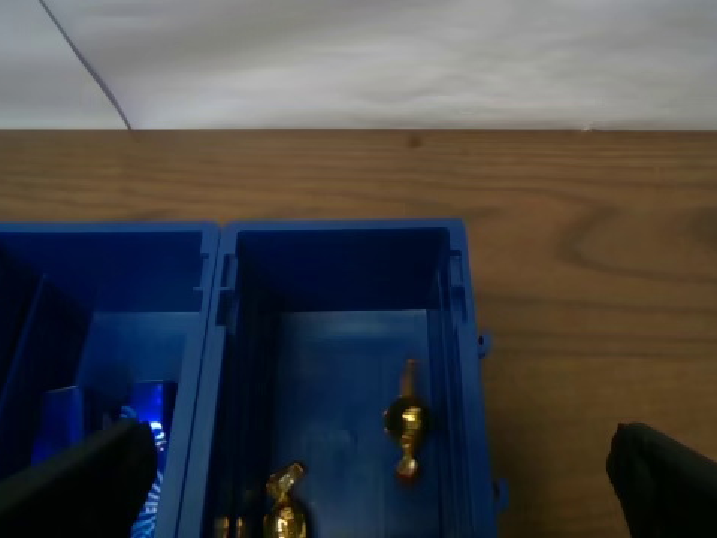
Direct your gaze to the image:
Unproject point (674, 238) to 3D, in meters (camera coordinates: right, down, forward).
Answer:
(0.195, -0.019, 0.289)

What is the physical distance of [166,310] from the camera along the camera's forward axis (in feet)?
0.88

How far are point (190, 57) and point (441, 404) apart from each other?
8.97 inches

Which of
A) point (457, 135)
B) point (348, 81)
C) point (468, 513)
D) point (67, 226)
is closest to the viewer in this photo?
point (468, 513)

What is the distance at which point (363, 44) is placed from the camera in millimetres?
268

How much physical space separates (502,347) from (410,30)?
0.580ft

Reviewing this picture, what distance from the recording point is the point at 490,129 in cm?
33.1

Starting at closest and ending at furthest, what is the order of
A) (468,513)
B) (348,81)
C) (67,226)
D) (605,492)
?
(468,513), (67,226), (605,492), (348,81)

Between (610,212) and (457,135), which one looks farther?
(457,135)

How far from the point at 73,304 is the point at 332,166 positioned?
16.6 cm

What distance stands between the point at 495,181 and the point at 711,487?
26.2 centimetres

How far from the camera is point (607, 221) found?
0.30 metres

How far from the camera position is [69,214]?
1.008 feet

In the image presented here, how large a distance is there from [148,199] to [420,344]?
0.19 m

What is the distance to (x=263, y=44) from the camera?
268 millimetres

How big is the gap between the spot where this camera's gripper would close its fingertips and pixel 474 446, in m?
0.07

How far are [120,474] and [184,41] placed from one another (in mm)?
245

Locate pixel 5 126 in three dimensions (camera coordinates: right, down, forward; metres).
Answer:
(-0.232, -0.094, 0.335)

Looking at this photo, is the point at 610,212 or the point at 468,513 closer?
the point at 468,513

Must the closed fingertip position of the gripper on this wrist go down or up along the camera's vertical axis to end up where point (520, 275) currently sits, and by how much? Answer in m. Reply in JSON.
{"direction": "up", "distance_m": 0.028}

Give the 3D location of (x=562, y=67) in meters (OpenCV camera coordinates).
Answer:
(0.120, -0.118, 0.281)

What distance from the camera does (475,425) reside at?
0.532 ft

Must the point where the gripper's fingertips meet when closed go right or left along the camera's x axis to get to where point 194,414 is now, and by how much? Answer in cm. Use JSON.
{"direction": "left", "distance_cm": 6.1}

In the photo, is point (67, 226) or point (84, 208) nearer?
point (67, 226)

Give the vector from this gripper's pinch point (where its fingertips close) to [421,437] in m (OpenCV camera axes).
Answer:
(0.024, 0.048, 0.131)

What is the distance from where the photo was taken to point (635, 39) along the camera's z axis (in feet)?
0.86

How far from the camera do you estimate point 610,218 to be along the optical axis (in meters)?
0.30
